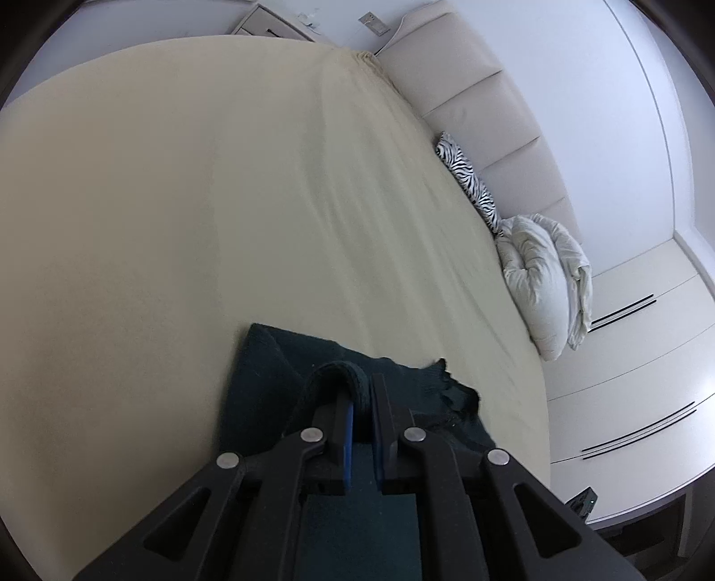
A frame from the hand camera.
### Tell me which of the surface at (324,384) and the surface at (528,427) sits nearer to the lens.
The surface at (324,384), I think.

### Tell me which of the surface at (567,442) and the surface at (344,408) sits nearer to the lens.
The surface at (344,408), I think.

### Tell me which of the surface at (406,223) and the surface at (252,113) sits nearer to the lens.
The surface at (252,113), I think.

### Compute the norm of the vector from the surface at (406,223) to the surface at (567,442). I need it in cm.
Around 202.4 centimeters.

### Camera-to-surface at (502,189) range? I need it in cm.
134.3 centimeters from the camera.

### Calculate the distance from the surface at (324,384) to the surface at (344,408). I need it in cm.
1.9 centimeters

